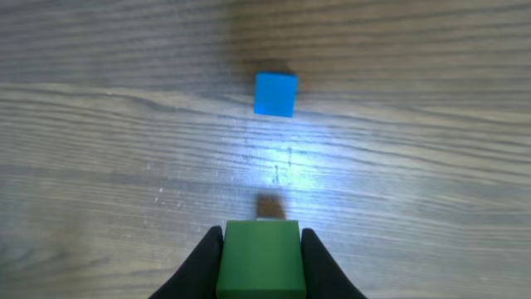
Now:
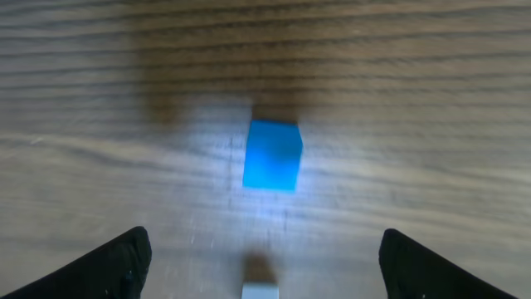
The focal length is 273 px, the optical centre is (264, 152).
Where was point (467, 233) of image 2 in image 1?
[443, 167]
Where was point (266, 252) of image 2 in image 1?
[275, 186]
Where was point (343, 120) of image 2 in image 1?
[330, 69]
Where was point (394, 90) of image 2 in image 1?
[368, 45]
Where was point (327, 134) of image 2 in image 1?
[318, 81]
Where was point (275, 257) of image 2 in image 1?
[283, 189]
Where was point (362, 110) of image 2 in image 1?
[345, 62]
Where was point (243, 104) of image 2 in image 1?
[255, 59]
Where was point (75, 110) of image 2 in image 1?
[137, 69]
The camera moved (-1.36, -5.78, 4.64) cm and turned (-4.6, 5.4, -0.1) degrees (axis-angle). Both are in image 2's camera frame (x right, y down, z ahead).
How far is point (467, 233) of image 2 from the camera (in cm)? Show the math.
Same point in image 1: (443, 167)
Lens distortion: small
Corrected for the turn = (443, 167) rotated by (4.6, -5.4, 0.1) degrees = (408, 145)
Parallax in y = 145 - 233 = -88 px
Pixels from centre = 145 - 152 = -7 px
Depth = (focal length * move down - pixels from centre * move ahead) / parallax = (273 * (-5.78) - (-7) * 4.64) / (-88) = (-1577.94 - (-32.48)) / (-88) = -1545.46 / (-88) = 17.6 cm
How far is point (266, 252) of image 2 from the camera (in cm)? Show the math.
Same point in image 1: (275, 186)
Lens distortion: small
Corrected for the turn = (275, 186) rotated by (4.6, -5.4, 0.1) degrees = (249, 164)
Parallax in y = 164 - 252 = -88 px
Pixels from centre = 164 - 152 = 12 px
Depth = (focal length * move down - pixels from centre * move ahead) / parallax = (273 * (-5.78) - 12 * 4.64) / (-88) = (-1577.94 - 55.68) / (-88) = -1633.62 / (-88) = 18.6 cm
